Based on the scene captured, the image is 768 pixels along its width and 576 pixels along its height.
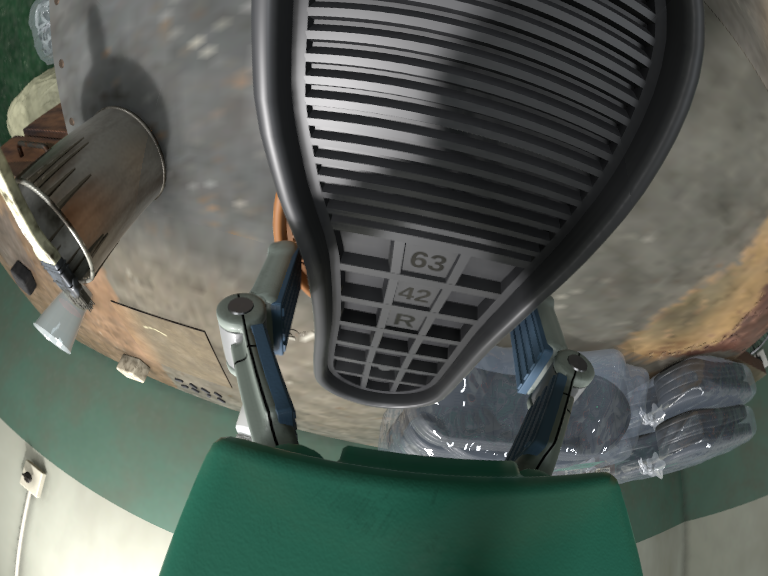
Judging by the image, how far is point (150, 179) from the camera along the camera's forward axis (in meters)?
0.173

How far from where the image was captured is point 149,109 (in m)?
0.149

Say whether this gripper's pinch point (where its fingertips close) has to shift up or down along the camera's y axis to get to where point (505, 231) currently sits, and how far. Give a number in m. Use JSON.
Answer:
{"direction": "up", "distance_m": 0.021}

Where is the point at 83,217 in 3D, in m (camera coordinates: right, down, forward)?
(-0.167, -0.039, 0.120)

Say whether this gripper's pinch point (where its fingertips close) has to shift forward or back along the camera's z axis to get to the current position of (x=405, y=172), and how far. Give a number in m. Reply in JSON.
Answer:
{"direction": "back", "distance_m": 0.043}

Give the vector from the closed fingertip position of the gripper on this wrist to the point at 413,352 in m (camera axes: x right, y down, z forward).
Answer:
(0.003, 0.030, 0.034)

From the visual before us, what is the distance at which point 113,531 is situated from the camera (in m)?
0.415

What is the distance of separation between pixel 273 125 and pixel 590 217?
90 mm

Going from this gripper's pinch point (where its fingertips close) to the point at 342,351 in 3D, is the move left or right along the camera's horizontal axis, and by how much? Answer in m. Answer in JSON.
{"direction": "left", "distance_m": 0.035}

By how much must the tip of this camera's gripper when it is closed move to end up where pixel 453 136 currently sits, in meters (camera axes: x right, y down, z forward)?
(0.006, -0.042, -0.052)

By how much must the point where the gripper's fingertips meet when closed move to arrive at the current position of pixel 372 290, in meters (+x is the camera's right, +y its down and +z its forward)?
(-0.016, -0.002, 0.006)

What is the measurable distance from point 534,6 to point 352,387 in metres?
0.213

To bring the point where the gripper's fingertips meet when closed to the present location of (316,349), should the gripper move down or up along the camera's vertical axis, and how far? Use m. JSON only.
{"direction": "down", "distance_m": 0.027}

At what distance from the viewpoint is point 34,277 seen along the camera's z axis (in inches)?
14.91

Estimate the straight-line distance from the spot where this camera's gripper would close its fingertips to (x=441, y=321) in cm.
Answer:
2.8

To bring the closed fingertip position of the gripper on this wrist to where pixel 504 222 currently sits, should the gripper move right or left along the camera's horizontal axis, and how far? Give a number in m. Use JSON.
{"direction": "right", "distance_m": 0.026}

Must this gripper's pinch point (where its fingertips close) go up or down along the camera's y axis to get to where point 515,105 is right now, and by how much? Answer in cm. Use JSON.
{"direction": "up", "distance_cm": 4.8}

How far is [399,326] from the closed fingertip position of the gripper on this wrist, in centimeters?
2.5

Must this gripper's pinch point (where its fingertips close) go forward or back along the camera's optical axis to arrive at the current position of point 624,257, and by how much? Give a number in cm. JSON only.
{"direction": "forward", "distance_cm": 6.8}

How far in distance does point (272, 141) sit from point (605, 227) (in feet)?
0.300
